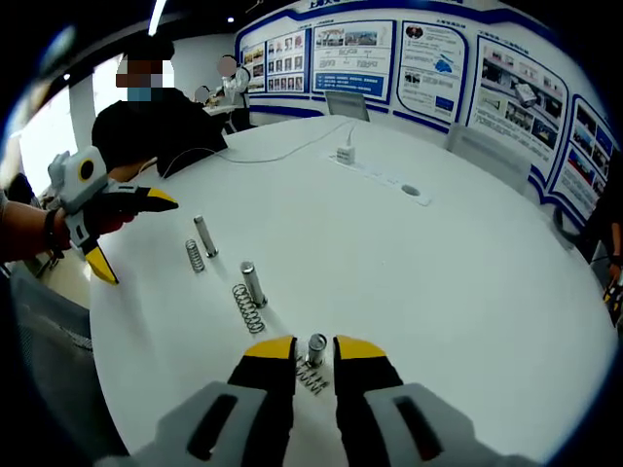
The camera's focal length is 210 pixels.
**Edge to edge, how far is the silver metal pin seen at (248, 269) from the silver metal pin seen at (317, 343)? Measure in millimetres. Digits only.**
68

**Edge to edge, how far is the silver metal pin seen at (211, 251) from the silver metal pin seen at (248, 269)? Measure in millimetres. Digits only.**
86

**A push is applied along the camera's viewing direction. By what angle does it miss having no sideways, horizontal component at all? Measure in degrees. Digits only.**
48

